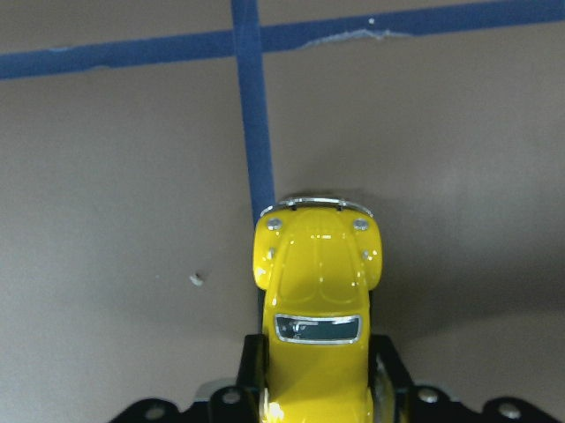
Does the point at x=129, y=43 lie farther from the camera than the car? Yes or no?
=> yes
From the viewpoint of this shot, is the point at x=142, y=284 under 10 in away? Yes or no?
=> yes
Estimate the distance from the camera to the point at x=48, y=137. In inches, please.
=> about 6.6 in
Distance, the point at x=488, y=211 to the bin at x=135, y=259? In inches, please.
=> bin not visible
